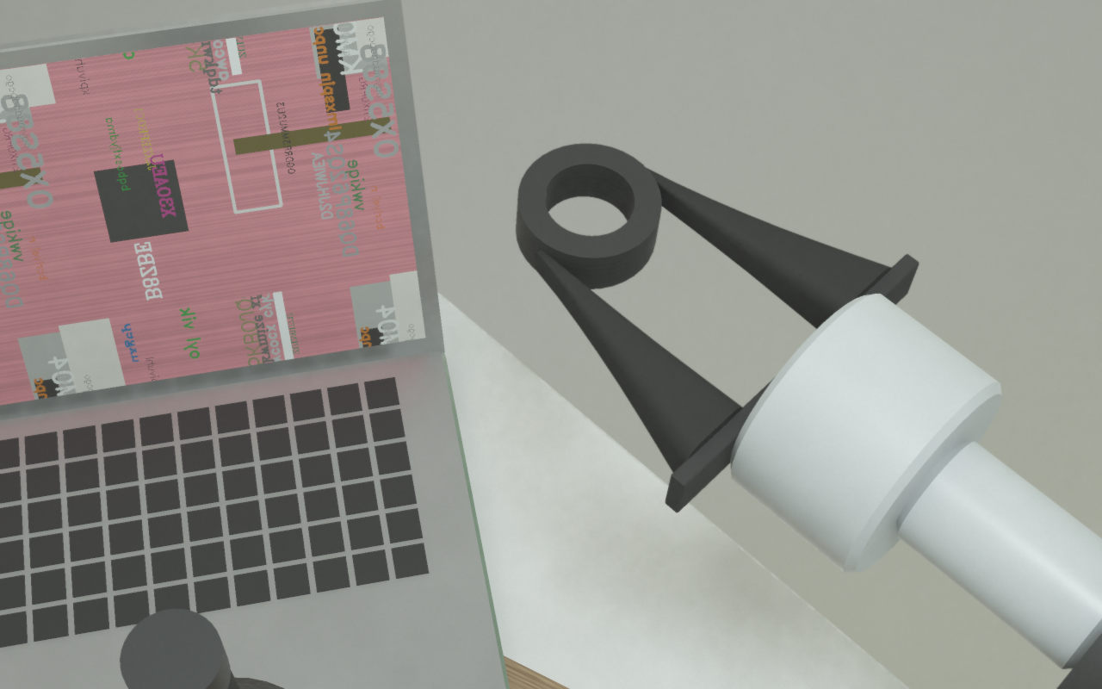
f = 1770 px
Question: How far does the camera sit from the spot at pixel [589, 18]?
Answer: Maybe 82.0 inches.

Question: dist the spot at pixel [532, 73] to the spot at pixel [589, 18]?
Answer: Just about 4.2 inches.

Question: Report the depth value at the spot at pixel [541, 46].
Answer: Maybe 81.1 inches.

